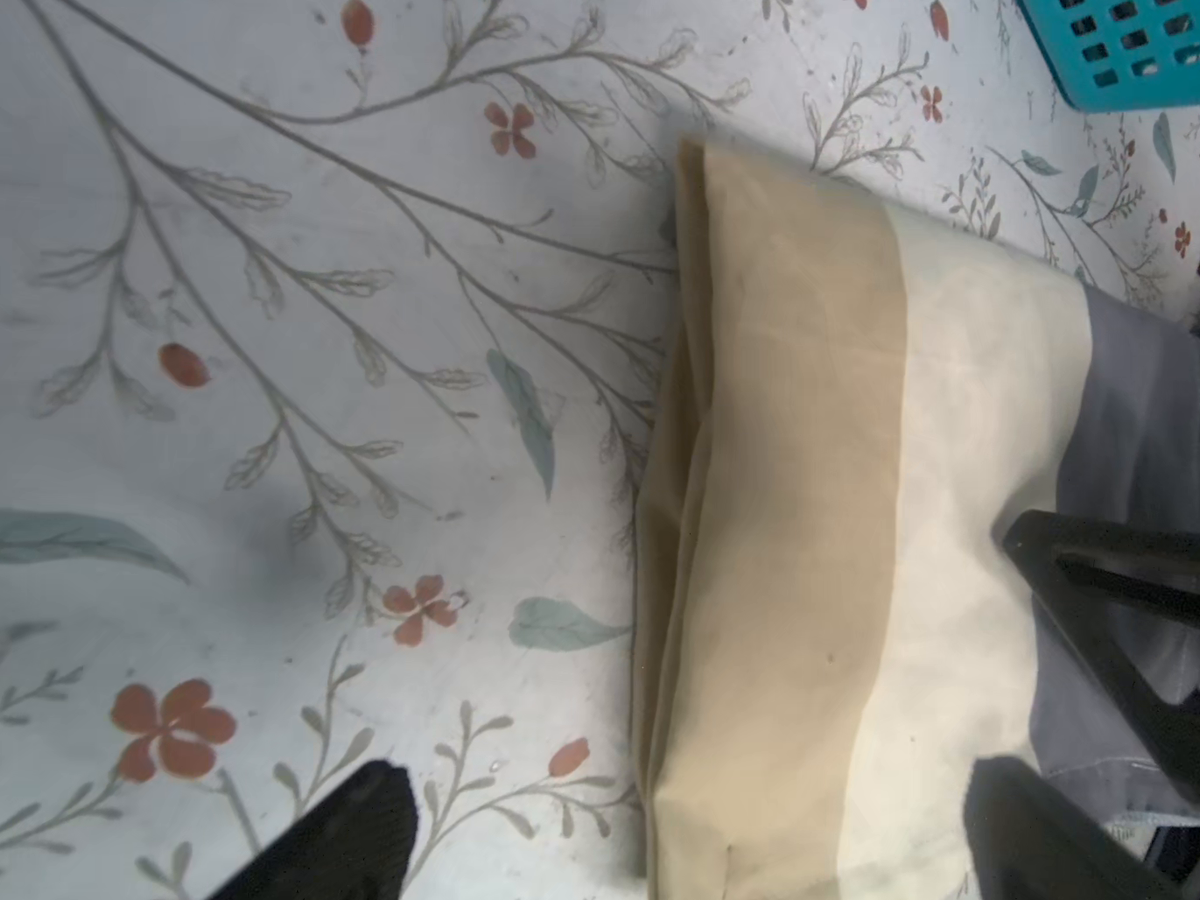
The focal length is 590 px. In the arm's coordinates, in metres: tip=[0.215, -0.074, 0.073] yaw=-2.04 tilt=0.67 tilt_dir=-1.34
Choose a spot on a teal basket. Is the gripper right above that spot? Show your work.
Teal basket: pixel (1166, 15)
Spot straight below the gripper: (557, 657)
Error right in the picture ≈ 0.187 m
Error up in the picture ≈ 0.175 m
Picture right, in the arm's axes = (cos(yaw), sin(yaw)) = (cos(-2.04), sin(-2.04)) = (-0.452, -0.892)
Picture up, in the arm's axes = (-sin(yaw), cos(yaw)) = (0.892, -0.452)
Move = error right × picture right + error up × picture up = 0.187 × (-0.452, -0.892) + 0.175 × (0.892, -0.452) = (0.072, -0.246) m
Goal = tip + move = (0.215, -0.074) + (0.072, -0.246) = (0.287, -0.320) m
Length of the move = √(0.072² + (-0.246)²) = 0.256 m
Lined up (within 0.02 m)? 0.256 ≥ 0.02, so no
